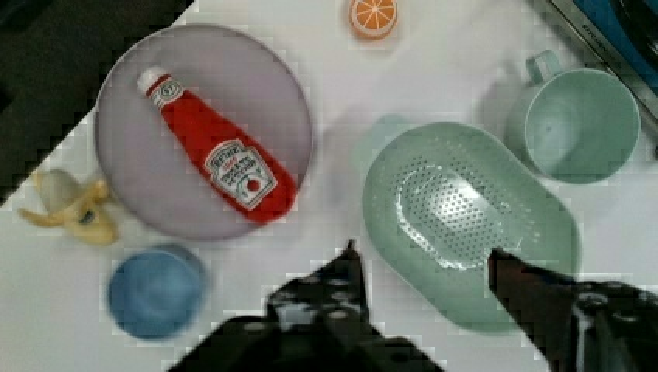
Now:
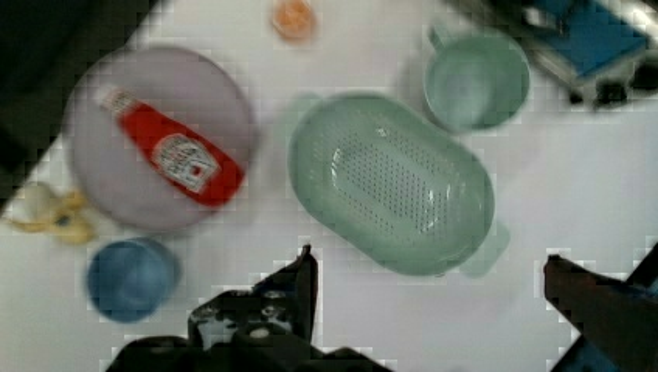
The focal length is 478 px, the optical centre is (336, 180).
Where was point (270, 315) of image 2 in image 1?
on the gripper
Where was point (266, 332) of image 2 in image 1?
on the gripper
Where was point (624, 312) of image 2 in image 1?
on the gripper
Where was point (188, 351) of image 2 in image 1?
on the gripper
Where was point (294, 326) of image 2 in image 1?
on the gripper
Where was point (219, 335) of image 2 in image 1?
on the gripper
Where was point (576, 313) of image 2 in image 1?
on the gripper
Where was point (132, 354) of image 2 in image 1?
on the gripper
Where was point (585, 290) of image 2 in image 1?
on the gripper
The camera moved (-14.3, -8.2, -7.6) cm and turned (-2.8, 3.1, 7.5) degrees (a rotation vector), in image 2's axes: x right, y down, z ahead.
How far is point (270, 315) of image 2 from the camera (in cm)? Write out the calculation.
In image 1: it moves with the camera, so can't triangulate
Depth ≈ 11.2 cm
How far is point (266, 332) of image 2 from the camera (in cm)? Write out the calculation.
In image 1: it moves with the camera, so can't triangulate
Depth ≈ 10.1 cm
